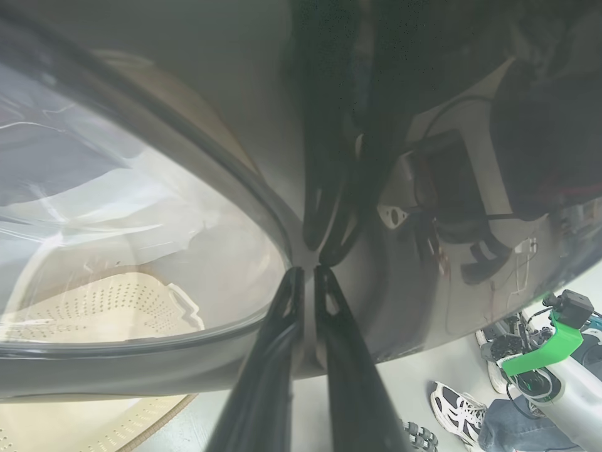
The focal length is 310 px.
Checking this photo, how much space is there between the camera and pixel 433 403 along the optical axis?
78.0cm

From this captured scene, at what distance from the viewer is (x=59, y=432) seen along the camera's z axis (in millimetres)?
446

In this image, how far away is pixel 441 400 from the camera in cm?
79.2

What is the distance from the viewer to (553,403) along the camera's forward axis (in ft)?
1.087

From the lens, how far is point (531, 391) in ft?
1.142

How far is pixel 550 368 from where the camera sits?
1.081ft

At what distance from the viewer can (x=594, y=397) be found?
319 mm

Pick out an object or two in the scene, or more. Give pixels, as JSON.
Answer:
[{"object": "glossy black ring", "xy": [357, 302]}]

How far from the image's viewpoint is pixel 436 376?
0.865m
